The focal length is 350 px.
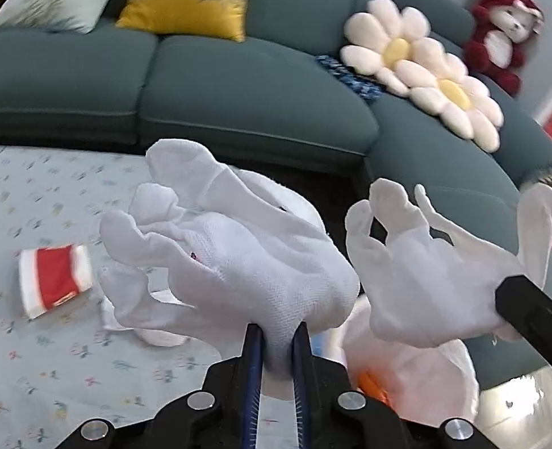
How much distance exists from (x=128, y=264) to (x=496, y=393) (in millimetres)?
1505

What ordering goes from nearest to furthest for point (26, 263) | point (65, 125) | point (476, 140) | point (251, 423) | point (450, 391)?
1. point (251, 423)
2. point (26, 263)
3. point (450, 391)
4. point (65, 125)
5. point (476, 140)

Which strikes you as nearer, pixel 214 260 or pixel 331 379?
pixel 331 379

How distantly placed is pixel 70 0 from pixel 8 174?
75.3 cm

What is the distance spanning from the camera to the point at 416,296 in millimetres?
145

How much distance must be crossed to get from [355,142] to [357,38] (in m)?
0.576

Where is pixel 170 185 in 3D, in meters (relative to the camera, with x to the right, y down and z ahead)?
(-0.040, -0.015, 0.127)

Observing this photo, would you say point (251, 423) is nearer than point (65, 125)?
Yes

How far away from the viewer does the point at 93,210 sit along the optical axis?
43.8 centimetres

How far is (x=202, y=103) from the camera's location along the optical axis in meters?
0.846

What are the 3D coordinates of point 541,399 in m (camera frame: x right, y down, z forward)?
(1.280, 0.816, 1.157)

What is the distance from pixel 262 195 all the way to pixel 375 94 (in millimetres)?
1175

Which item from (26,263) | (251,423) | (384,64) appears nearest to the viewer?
(251,423)

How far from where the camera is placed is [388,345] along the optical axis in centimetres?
53.8

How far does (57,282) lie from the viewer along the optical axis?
31.8 centimetres

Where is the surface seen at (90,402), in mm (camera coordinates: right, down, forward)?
(-189, 177, 285)

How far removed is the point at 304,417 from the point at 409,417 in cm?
53.9

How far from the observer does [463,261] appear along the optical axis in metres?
0.140

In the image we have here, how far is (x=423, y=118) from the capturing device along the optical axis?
115.6cm

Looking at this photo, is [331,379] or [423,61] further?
[423,61]

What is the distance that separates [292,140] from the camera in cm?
96.1

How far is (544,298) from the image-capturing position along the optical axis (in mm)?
105

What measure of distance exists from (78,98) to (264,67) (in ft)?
1.774
